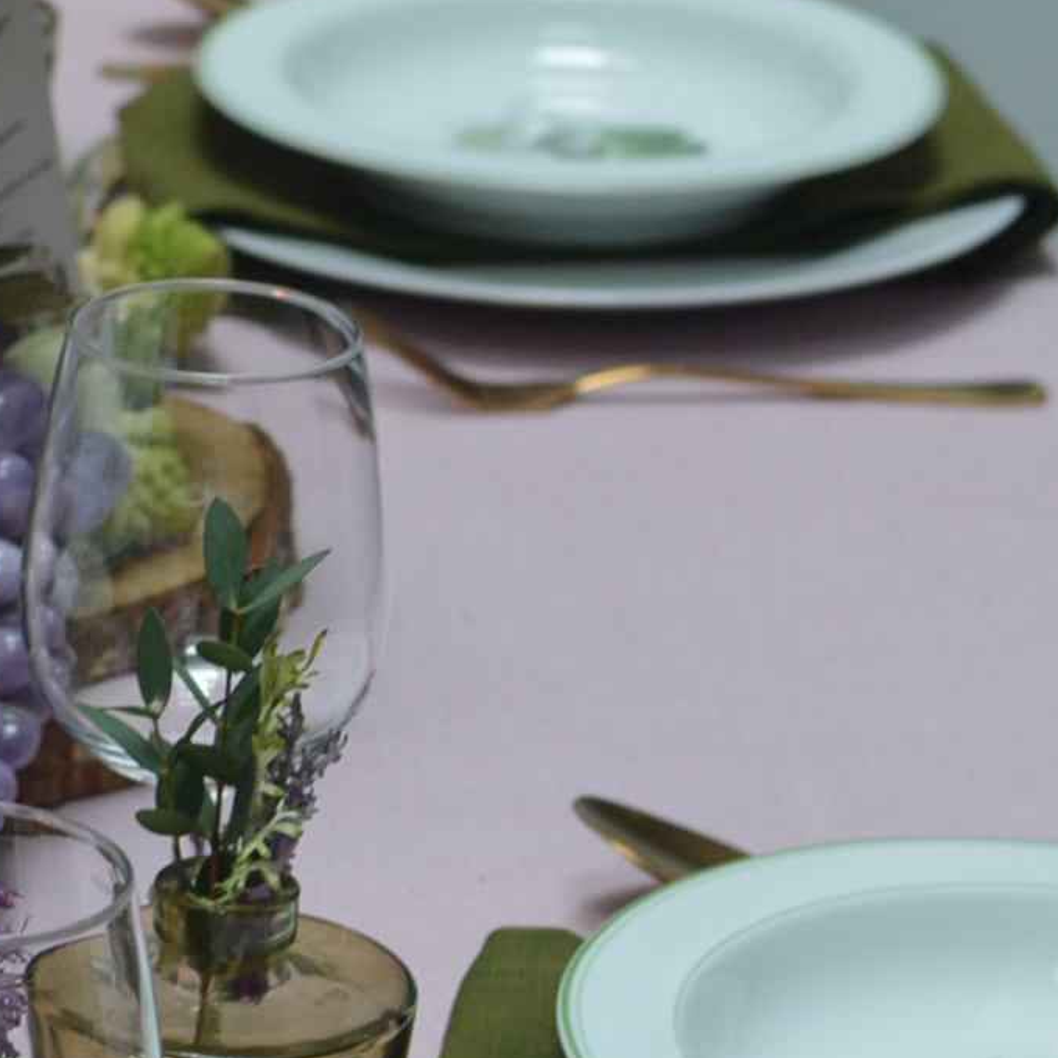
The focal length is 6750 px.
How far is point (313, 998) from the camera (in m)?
1.581
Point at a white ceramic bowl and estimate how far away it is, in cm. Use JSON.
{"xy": [574, 91], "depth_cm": 227.5}
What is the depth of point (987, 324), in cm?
209.8
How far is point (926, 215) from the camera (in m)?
2.136
